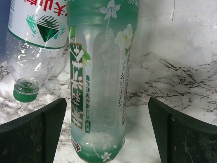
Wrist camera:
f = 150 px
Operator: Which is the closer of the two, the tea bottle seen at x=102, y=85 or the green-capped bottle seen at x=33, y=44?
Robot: The tea bottle sits closer.
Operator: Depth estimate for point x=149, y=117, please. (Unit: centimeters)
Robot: Maybe 17.9 cm.
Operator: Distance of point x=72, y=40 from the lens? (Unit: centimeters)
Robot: Approximately 12.6 cm.
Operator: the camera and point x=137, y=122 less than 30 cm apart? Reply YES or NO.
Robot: YES
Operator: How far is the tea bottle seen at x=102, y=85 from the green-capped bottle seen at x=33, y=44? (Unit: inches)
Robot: About 3.5 in apart.
